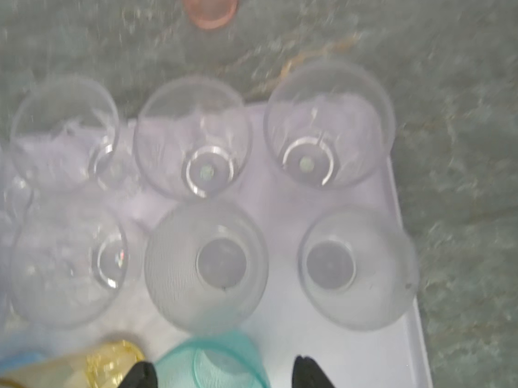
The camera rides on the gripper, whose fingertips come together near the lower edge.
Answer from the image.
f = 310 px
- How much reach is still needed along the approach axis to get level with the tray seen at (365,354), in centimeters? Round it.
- 11 cm
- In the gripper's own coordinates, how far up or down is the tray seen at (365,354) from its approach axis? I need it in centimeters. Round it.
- down: 14 cm
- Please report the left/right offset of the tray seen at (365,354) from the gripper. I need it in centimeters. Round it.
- right: 12 cm
